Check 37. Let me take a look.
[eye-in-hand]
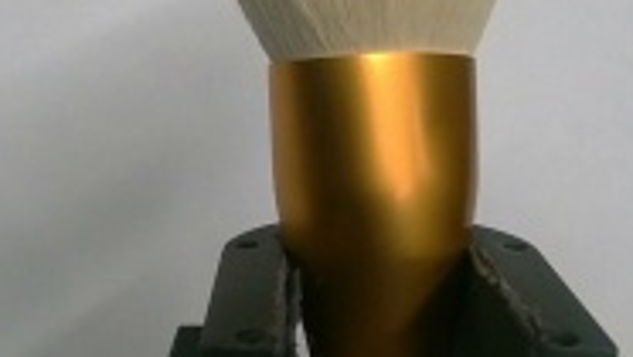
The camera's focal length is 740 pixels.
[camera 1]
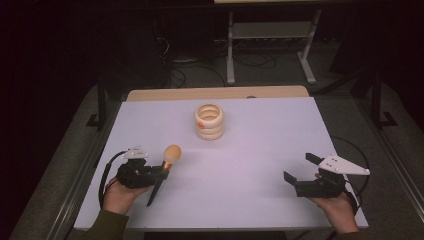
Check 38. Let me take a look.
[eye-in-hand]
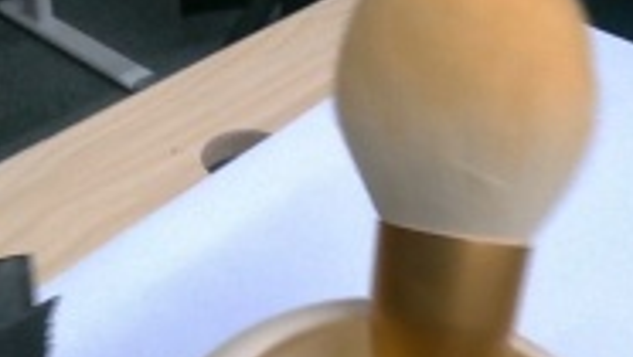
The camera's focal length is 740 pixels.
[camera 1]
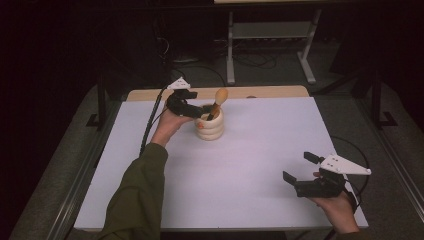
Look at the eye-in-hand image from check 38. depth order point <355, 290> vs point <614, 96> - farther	Point <614, 96>
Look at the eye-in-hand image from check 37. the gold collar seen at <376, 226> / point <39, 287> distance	11.3 centimeters
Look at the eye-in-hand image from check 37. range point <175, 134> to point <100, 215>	3.1 centimeters
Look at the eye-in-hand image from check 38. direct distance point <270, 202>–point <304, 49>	18.4 centimeters
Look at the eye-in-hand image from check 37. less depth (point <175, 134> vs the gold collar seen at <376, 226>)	The gold collar seen at <376, 226>
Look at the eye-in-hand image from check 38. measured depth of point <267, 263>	30.0 centimeters
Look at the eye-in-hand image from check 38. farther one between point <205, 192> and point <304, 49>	Point <304, 49>
